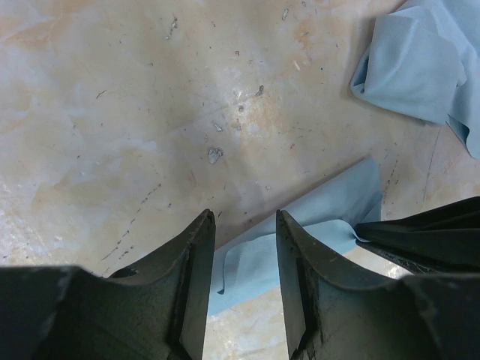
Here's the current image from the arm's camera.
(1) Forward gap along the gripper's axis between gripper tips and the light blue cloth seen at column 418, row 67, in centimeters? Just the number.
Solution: 8.1
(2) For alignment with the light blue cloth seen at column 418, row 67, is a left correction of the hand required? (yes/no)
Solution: No.
